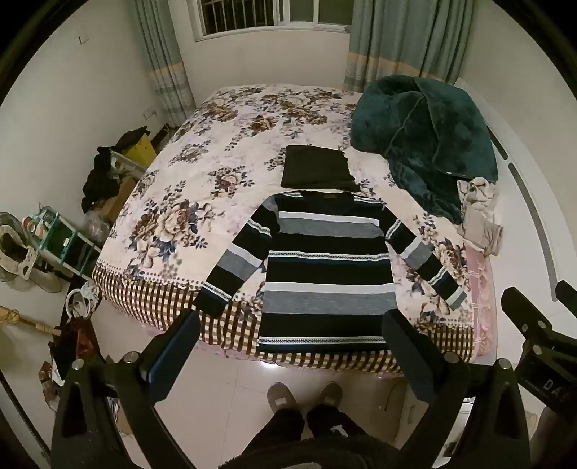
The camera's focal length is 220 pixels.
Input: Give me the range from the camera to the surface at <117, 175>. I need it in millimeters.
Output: 1264
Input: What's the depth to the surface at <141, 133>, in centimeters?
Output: 135.4
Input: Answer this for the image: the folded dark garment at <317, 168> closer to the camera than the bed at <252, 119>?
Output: yes
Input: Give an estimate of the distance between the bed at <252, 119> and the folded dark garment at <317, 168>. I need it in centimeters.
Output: 56.3
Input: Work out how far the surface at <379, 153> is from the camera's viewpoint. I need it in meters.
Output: 0.965
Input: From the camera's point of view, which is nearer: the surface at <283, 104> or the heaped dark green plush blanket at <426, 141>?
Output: heaped dark green plush blanket at <426, 141>
